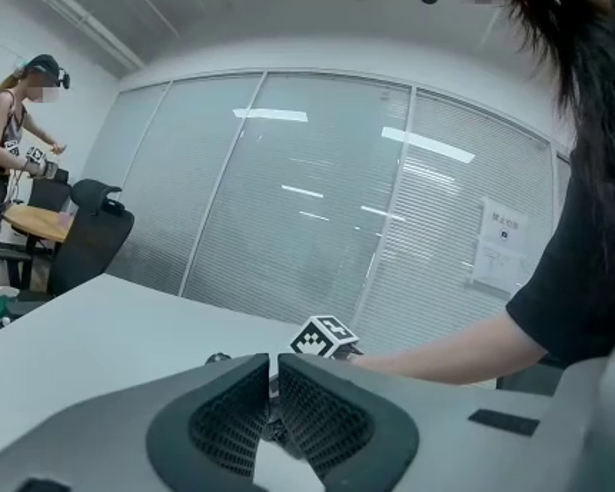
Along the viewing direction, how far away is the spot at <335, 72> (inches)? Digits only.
49.8
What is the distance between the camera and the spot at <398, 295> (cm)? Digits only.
107.4
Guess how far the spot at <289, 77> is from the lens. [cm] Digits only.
133.2
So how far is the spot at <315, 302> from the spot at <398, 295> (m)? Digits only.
0.428
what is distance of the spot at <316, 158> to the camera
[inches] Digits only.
48.3
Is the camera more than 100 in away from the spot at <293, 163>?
no
